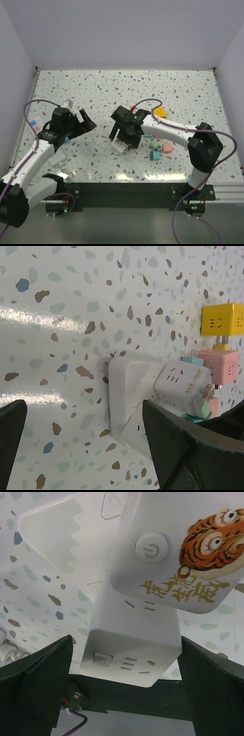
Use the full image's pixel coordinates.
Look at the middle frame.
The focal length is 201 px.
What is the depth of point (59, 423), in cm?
25.9
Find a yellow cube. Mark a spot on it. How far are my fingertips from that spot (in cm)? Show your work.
Where the fingertips would meet: pixel (83, 403), depth ≈ 14.8 cm
Yellow cube: pixel (223, 320), depth ≈ 36.8 cm
Ahead = object depth - fingertip depth = 36.8 - 14.8 = 22.0 cm
Right of the fingertips ≈ 24.8 cm
Down from the fingertips ≈ -11.8 cm
Straight-line distance = √(ahead² + right² + down²) = √(22.0² + 24.8² + (-11.8)²) = 35.2 cm
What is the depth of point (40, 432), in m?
0.246
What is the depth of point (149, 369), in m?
0.275
